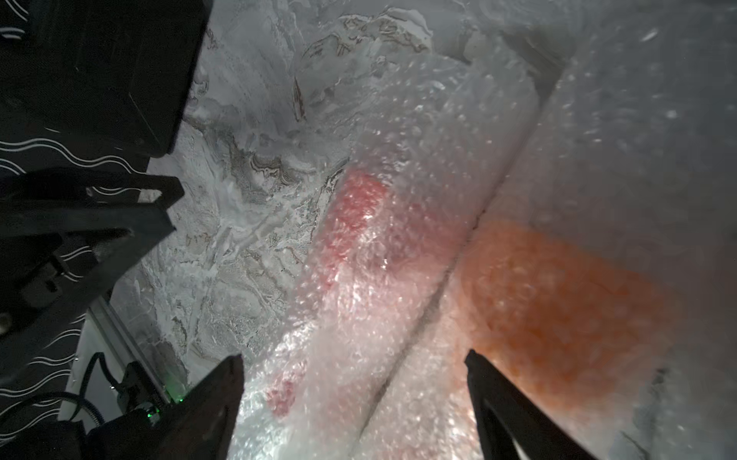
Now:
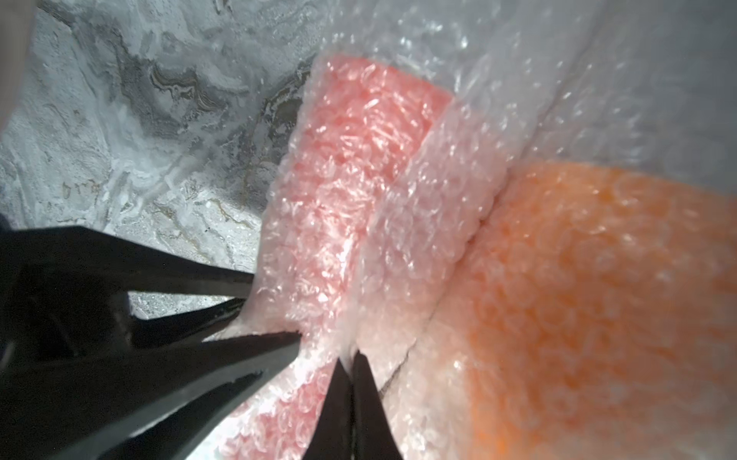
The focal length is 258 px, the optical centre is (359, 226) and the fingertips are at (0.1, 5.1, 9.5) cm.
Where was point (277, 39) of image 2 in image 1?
[336, 136]
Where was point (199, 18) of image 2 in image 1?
[285, 124]
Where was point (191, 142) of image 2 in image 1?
[275, 206]
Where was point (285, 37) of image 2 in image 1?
[342, 135]
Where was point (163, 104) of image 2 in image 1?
[258, 180]
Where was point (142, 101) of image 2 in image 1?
[244, 178]
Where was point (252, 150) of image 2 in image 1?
[317, 212]
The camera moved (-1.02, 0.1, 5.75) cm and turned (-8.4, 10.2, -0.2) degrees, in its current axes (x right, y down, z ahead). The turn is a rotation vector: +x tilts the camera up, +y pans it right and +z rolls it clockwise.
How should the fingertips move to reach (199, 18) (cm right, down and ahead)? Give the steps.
Same point in image 1: (285, 124)
Lens distortion: small
Corrected for the turn = (285, 124) rotated by (8.4, -10.2, 0.2) degrees = (224, 67)
Shift in y = 67 - 18 = 49 px
Pixels from centre = 67 - 226 = -159 px
Depth = (focal length * move down - pixels from centre * move ahead) / shift = (258 * 0.1 - (-159) * 5.75) / 49 = (25.8 - (-914.25)) / 49 = 940.05 / 49 = 19.2 cm
Right of the camera: about -11.9 cm
Down from the camera: about -14.5 cm
From the fingertips = (right, down, depth) - fingertips = (-11.9, -14.5, 19.2) - (0.1, 5.1, 9.5) = (-12.0, -19.6, 9.7) cm
If I closed now, would that point be between the fingertips? no
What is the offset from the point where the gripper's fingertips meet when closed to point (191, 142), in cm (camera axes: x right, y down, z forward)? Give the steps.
Same point in image 1: (275, 206)
Lens distortion: small
Corrected for the turn = (275, 206) rotated by (8.4, -10.2, 0.2) degrees = (218, 163)
Shift in x = 218 - 191 = 27 px
Pixels from centre = 218 - 359 = -141 px
Depth = (focal length * move right - pixels from centre * move ahead) / shift = (258 * (-1.02) - (-141) * 5.75) / 27 = (-263.16 - (-810.75)) / 27 = 547.59 / 27 = 20.3 cm
Right of the camera: about -13.2 cm
Down from the camera: about -6.2 cm
From the fingertips = (right, down, depth) - fingertips = (-13.2, -6.2, 20.3) - (0.1, 5.1, 9.5) = (-13.3, -11.3, 10.8) cm
If I closed now, would that point be between the fingertips? no
